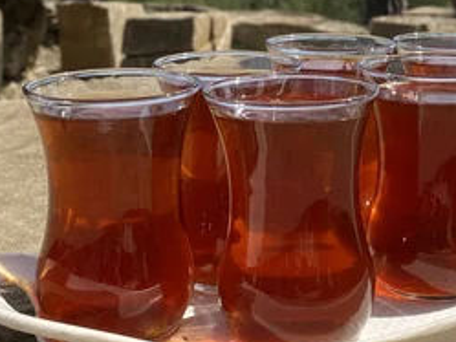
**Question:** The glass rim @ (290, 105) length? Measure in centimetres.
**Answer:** In the real world, the longest dimension of the glass rim @ (290, 105) is about 6.6 cm.

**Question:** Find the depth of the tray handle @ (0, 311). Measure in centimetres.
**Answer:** The image puts the tray handle @ (0, 311) at a depth of 49.5 cm.

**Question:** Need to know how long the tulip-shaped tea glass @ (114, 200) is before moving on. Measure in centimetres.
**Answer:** The estimated length of the tulip-shaped tea glass @ (114, 200) is 9.8 cm.

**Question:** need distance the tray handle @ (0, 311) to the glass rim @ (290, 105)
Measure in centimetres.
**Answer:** The vector from the tray handle @ (0, 311) to the glass rim @ (290, 105) has a length of 12.8 cm.

